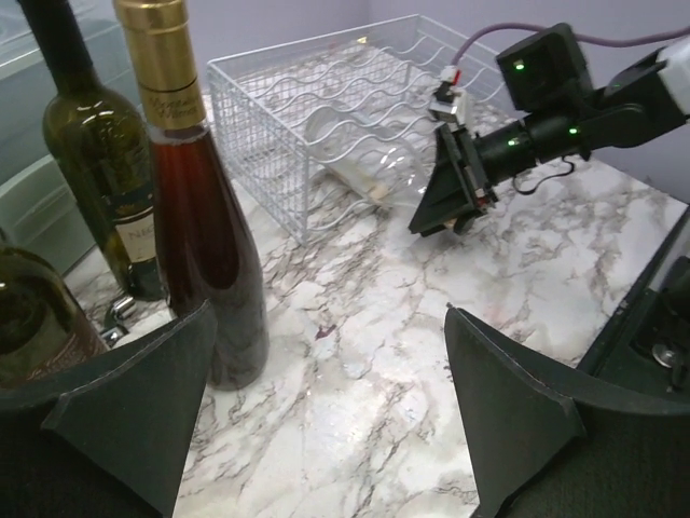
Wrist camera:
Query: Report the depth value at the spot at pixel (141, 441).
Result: approx. 9.6 cm
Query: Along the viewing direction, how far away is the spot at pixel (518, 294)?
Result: approx. 50.6 cm
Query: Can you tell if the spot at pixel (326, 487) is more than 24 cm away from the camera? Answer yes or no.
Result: yes
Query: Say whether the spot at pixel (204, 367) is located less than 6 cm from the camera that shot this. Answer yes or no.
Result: no
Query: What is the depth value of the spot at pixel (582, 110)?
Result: approx. 39.8 cm
